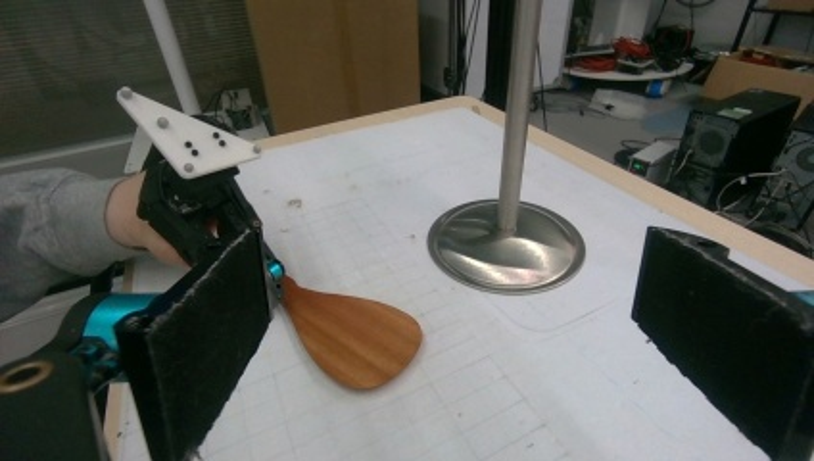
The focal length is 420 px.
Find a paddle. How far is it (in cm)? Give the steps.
Position in the image: (359, 337)
Endpoints: (294, 325), (411, 357)
Size in pixels = √((411 − 294)² + (357 − 325)²) = 121 px
Physical size ≈ 9.2 cm
Depth = focal length × physical size / size in pixels = 420 × 9.2 / 121 = 31.9 cm
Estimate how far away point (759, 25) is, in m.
2.806
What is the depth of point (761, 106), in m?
1.474
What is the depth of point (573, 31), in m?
2.860
